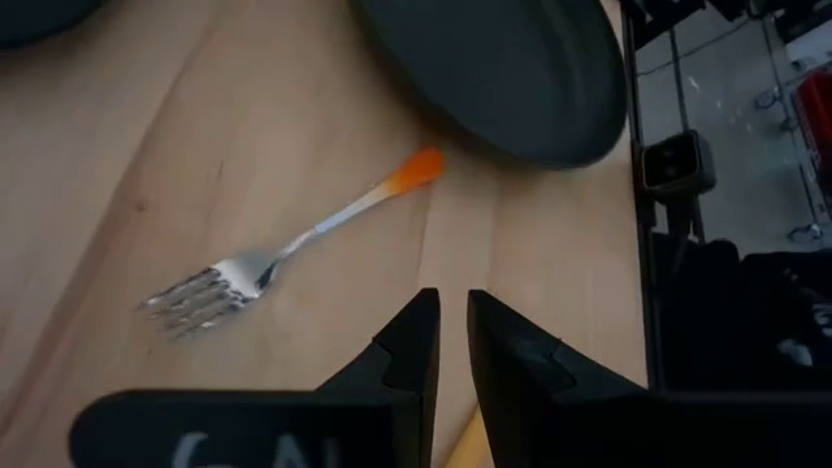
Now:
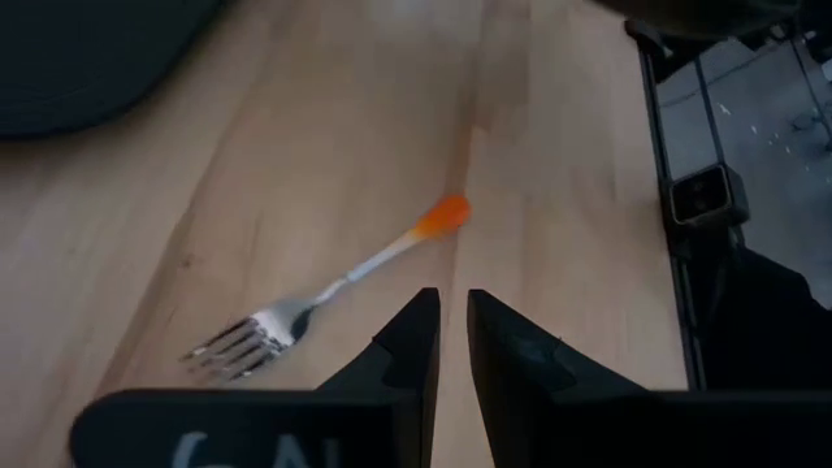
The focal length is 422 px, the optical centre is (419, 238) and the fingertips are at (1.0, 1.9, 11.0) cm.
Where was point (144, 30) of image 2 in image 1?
out of view
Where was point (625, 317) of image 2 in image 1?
[591, 279]
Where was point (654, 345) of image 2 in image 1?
[616, 305]
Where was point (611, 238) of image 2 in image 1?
[582, 200]
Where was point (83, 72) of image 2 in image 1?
out of view
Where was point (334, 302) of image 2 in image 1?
[301, 254]
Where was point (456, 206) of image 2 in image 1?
[431, 160]
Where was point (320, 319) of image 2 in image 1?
[287, 270]
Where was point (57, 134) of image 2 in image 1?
out of view
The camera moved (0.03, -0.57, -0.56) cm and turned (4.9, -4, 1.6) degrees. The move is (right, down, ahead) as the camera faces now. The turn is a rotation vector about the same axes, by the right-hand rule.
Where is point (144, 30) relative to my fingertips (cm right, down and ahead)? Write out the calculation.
In image 1: out of view, so can't triangulate
Estimated depth ≈ 21.7 cm
Right of the camera ≈ -14.3 cm
Down from the camera ≈ -10.8 cm
From the fingertips = (right, down, depth) − fingertips = (-14.3, -10.8, 21.7) − (1.0, 1.9, 11.0) = (-15.3, -12.7, 10.7) cm
Is that point where the fingertips would close? no
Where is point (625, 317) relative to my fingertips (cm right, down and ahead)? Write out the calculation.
In image 1: (591, 279)
Lens distortion: small
With the camera's turn undone = (591, 279) rotated by (-4.9, 4, -1.6) degrees = (630, 312)
Shift in x = 630 − 625 = 5 px, too small to triangulate
Estimated depth ≈ 30.7 cm
Right of the camera ≈ 15.2 cm
Down from the camera ≈ 5.8 cm
From the fingertips = (right, down, depth) − fingertips = (15.2, 5.8, 30.7) − (1.0, 1.9, 11.0) = (14.2, 3.9, 19.7) cm
Is that point where the fingertips would close? no
